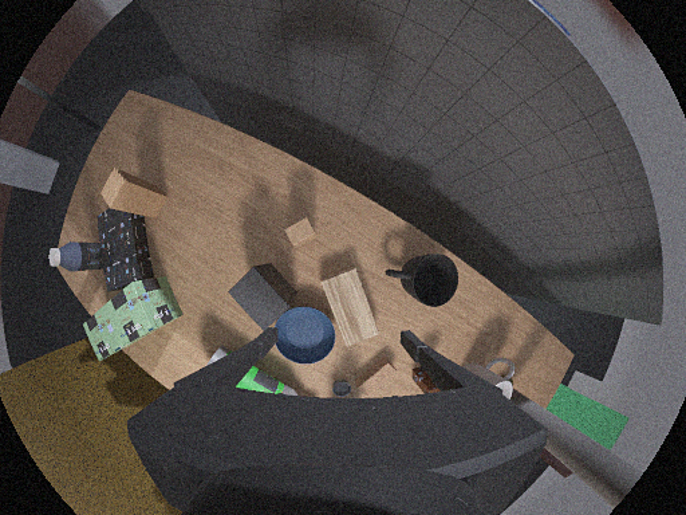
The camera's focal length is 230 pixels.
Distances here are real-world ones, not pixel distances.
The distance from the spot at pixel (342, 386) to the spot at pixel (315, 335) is 0.108 meters.
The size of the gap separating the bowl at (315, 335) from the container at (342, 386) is 0.059 meters.
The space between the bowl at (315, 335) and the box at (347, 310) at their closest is 0.007 meters.
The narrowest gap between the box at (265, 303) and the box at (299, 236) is 0.047 meters.
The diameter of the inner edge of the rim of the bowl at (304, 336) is 0.089 meters.
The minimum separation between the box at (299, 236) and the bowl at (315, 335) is 0.085 meters.
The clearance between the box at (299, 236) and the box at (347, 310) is 0.059 meters.
